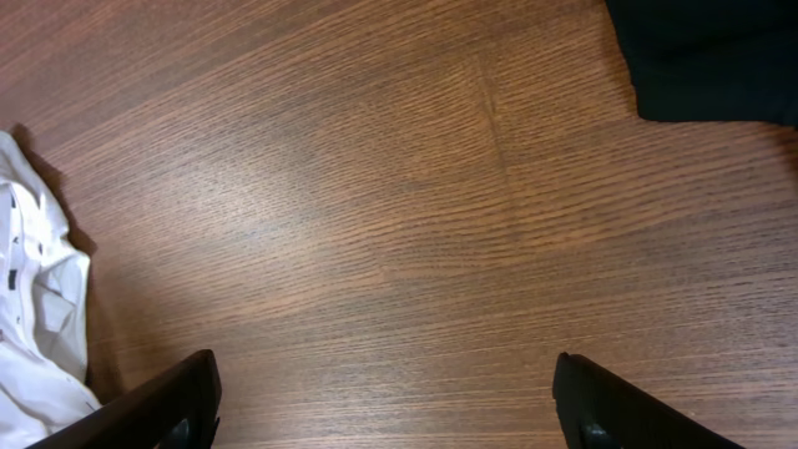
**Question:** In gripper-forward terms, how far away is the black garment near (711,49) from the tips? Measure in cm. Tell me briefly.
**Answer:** Around 10.7cm forward.

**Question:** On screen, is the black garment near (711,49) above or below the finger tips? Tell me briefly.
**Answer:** In the picture, the black garment near (711,49) is above the finger tips.

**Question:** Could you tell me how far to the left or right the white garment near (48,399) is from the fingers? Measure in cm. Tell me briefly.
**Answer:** From here, 28.1cm left.

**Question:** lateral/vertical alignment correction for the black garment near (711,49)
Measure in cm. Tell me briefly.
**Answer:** 12.8cm right and 6.8cm up, then it's aligned.

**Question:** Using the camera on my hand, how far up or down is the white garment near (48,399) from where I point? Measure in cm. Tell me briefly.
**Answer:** Looks like 19.2cm down.

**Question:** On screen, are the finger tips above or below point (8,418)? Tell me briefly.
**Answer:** The finger tips appear above point (8,418) in the photo.

